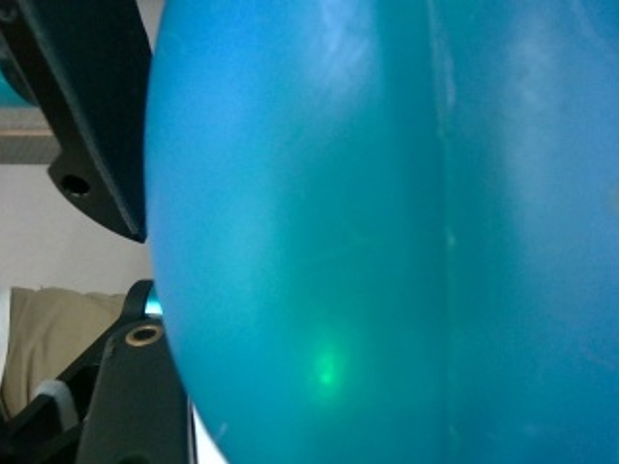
How far away does the blue wall located at 411,232 sit from the point where this was shot? Measure in centimetres. Tell me briefly.
=> 4.9 cm or so.
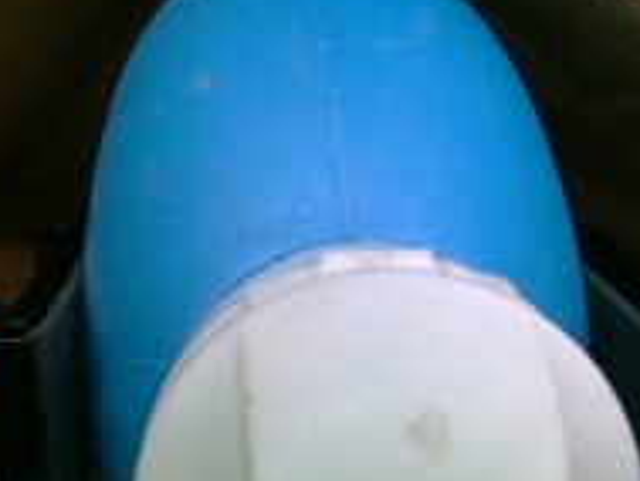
How far away does pixel 45,472 sit from the point where this was shot? Measure in centimetres. Tell me briefly.
=> 8.0 cm or so.
